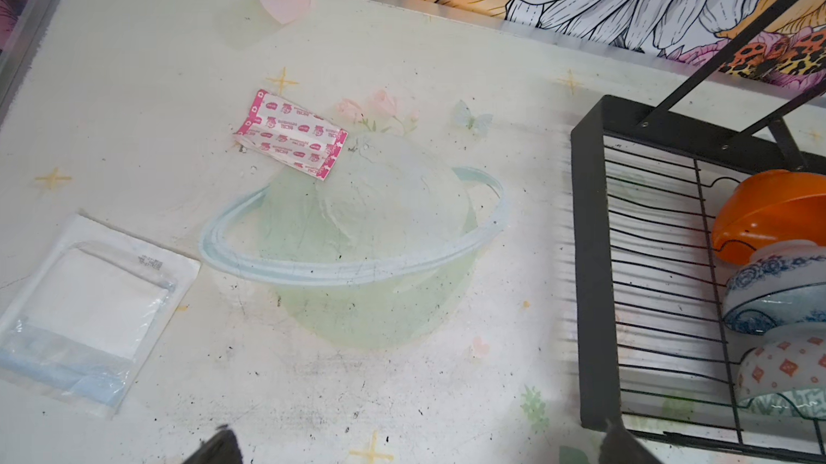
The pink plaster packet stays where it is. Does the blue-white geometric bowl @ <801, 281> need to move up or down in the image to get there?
up
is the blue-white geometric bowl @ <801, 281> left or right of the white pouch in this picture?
right
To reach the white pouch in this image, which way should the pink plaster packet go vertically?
down
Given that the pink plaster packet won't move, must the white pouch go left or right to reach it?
right
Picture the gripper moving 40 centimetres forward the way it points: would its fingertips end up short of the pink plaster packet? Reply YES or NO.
NO.
